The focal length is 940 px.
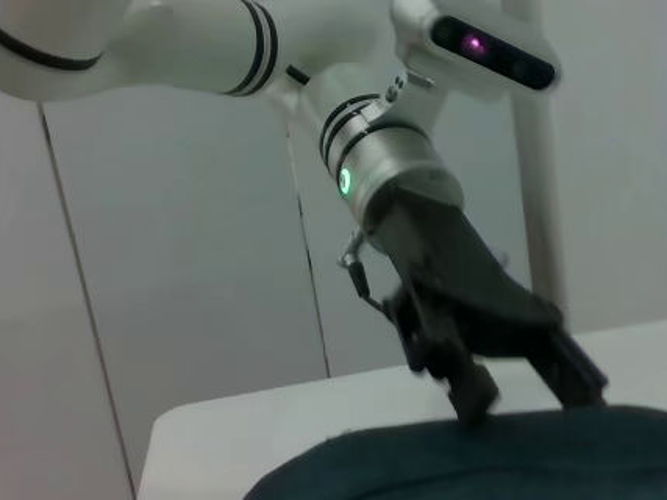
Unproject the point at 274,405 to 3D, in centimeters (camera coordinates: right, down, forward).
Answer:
(-5.1, 13.3, 82.1)

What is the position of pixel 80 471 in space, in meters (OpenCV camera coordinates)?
(-0.390, 0.341, 1.511)

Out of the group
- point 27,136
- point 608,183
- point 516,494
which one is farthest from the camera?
point 27,136

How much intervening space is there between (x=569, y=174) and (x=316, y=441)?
561 millimetres

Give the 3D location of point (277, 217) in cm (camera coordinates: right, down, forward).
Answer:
(-7.8, -4.4, 130.7)

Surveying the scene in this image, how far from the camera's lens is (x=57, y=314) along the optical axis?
1411 millimetres

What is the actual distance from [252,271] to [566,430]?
1013mm

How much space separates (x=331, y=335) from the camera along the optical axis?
1366 millimetres

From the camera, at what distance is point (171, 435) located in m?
0.792

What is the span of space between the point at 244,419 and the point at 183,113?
1.834ft

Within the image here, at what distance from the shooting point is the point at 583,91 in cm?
106.1

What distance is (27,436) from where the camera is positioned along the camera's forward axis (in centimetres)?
149.1

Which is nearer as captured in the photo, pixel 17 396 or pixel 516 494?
pixel 516 494

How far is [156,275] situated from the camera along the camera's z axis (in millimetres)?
1349

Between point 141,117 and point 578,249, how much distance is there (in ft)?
1.927

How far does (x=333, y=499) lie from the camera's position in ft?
1.057

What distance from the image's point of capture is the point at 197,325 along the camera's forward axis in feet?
4.520

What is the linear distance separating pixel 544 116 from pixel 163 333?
621mm

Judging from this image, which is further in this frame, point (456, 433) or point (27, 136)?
point (27, 136)

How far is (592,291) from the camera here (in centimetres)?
116.7

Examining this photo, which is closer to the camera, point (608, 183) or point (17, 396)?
point (608, 183)

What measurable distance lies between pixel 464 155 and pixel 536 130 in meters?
0.101

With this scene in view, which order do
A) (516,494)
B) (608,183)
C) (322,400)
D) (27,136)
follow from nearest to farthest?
(516,494)
(322,400)
(608,183)
(27,136)
